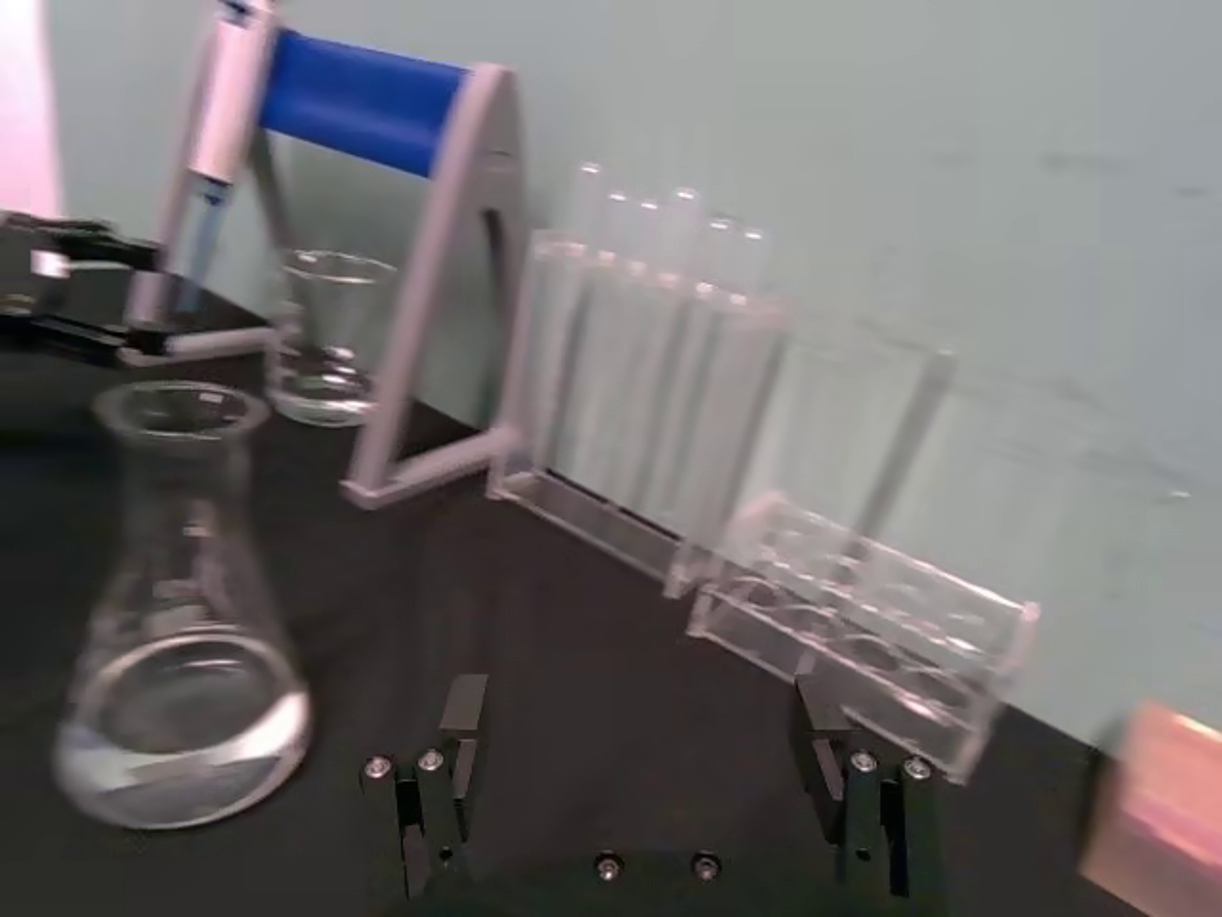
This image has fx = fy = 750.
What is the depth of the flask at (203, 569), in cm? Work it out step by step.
Real span ≈ 15.7 cm
Edges: (171, 828), (227, 386)
Span in pixels = √((227 - 171)² + (828 - 386)²) = 446 px
Distance = focal length · real span / span in pixels = 750 · 15.7 / 446 = 26.4 cm
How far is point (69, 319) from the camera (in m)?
0.377
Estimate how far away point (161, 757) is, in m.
0.259
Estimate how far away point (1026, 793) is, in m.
0.370
